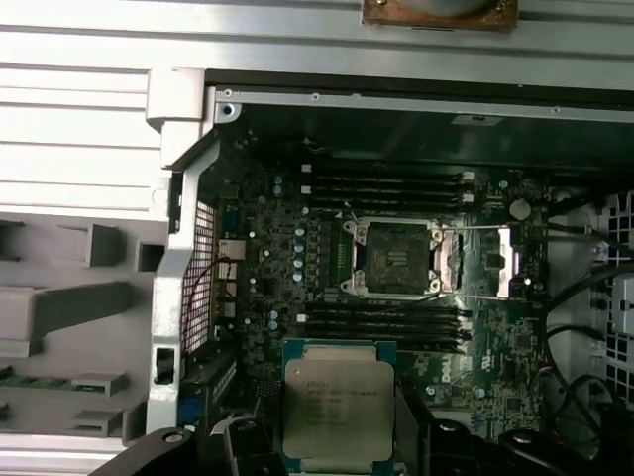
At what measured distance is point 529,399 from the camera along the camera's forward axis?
0.363 metres

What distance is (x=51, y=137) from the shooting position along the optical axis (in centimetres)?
39.3

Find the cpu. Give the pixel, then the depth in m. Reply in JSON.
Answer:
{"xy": [339, 407], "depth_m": 0.150}

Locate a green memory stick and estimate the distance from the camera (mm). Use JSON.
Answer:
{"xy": [30, 382], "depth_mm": 366}

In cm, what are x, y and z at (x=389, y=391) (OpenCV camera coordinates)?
(2.9, 5.7, 15.0)

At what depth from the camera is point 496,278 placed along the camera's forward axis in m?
0.366

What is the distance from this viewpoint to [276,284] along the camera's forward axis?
14.38 inches

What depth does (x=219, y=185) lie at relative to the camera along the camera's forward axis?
30.8 centimetres

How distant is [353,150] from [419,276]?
0.130 metres

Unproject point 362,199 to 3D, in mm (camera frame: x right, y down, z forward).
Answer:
(44, -39, 368)

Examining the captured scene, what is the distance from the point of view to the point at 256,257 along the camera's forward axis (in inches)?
14.39

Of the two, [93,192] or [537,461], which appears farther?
[93,192]

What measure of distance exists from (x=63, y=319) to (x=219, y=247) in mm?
125

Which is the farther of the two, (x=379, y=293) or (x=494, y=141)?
(x=379, y=293)

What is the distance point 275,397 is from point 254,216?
0.238 m

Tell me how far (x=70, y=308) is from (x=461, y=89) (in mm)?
303

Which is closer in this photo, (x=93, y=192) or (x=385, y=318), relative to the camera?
(x=385, y=318)

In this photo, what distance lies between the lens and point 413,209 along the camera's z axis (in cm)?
36.7

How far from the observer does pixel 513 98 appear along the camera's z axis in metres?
0.222
